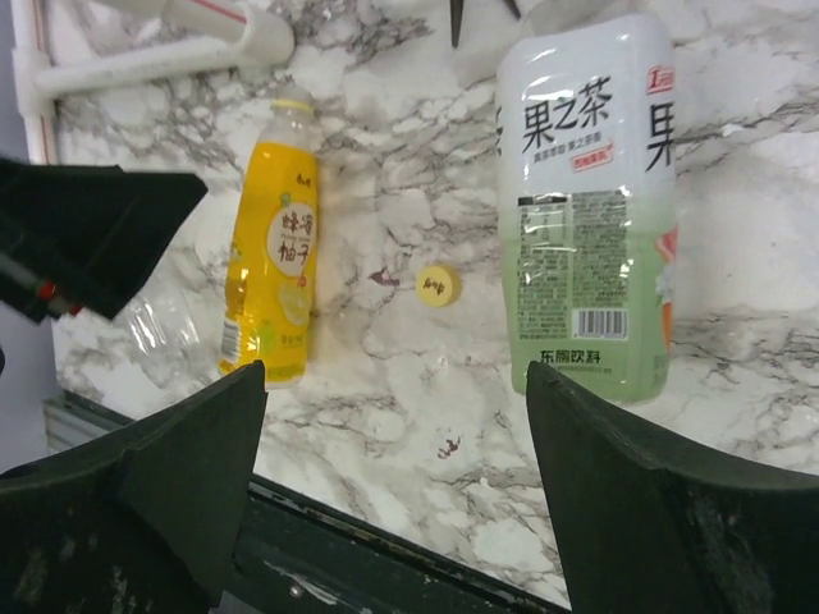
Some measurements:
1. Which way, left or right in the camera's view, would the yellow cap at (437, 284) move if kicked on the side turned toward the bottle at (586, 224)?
left
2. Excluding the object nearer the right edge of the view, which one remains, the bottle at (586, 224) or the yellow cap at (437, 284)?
the yellow cap
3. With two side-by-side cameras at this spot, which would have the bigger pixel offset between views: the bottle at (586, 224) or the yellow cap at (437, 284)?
the bottle
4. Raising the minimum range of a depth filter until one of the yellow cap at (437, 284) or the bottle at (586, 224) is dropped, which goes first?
the bottle
